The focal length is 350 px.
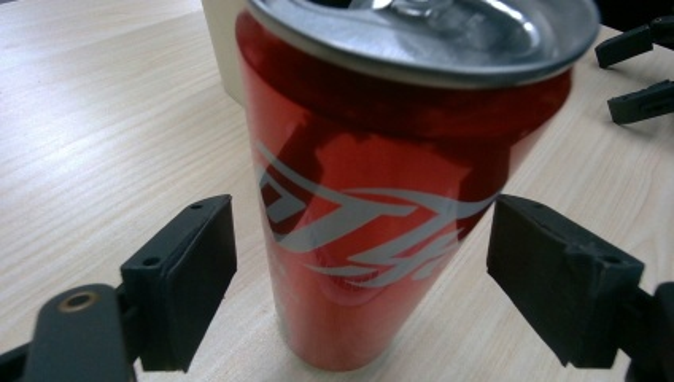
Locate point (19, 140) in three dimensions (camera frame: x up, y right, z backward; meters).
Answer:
(0.032, -0.204, -0.220)

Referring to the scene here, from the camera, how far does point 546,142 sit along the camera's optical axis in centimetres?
26.5

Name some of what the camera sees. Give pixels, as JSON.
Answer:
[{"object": "upright red can", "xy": [398, 198]}]

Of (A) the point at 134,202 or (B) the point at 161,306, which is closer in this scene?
(B) the point at 161,306

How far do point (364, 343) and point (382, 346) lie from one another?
0.066 feet

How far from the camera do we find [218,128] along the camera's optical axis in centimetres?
24.3

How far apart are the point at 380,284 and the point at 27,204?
21.0cm

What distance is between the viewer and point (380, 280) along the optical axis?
93mm

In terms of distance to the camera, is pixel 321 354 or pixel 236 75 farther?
pixel 236 75

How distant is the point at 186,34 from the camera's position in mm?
319

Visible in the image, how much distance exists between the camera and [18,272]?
0.168 meters

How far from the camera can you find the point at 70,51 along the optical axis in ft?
0.938

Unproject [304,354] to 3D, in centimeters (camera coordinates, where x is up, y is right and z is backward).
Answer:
(-6.9, -1.4, -14.6)

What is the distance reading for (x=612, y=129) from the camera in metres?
0.284

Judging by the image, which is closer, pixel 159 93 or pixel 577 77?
pixel 159 93

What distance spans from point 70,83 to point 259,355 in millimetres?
252

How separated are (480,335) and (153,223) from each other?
18.2 centimetres

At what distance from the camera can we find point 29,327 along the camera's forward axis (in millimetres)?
153
